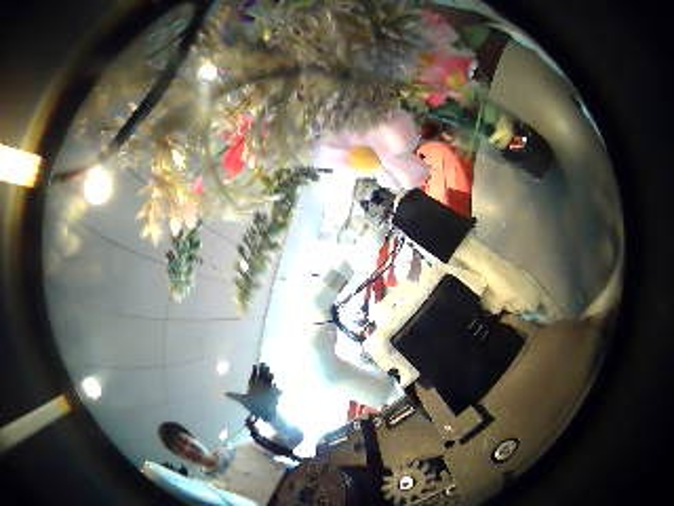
Input: From the camera, how far is the surface at (228, 317)? Use m. Number only.
Output: 2.02
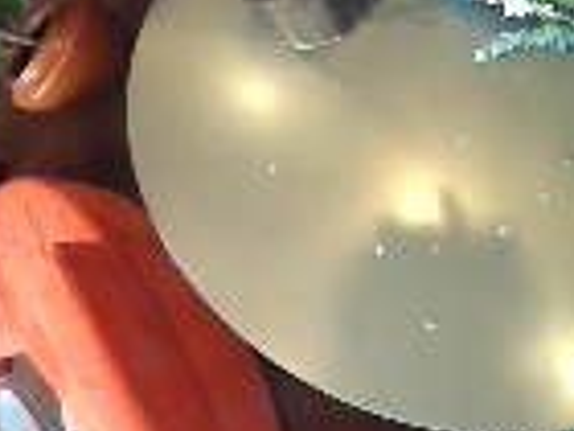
Input: From the camera, how far is the surface at (305, 334)? Use m. Number only.
Output: 0.31
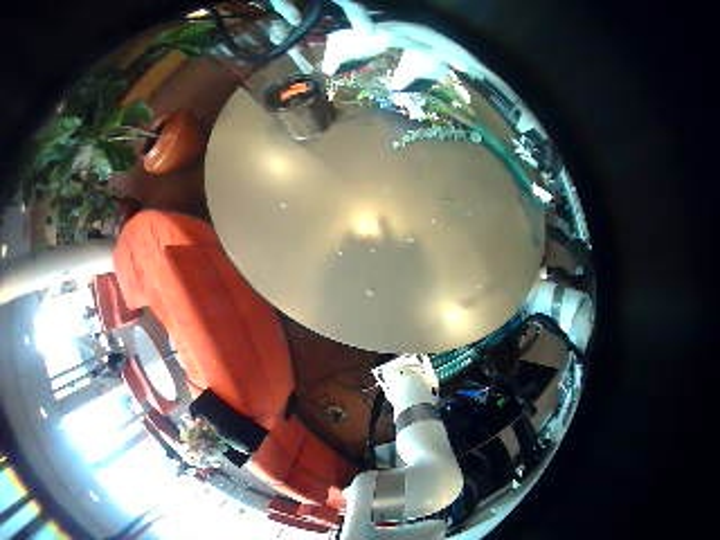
Input: From the camera, how far is the surface at (300, 217)? Use m. Number only.
Output: 0.29
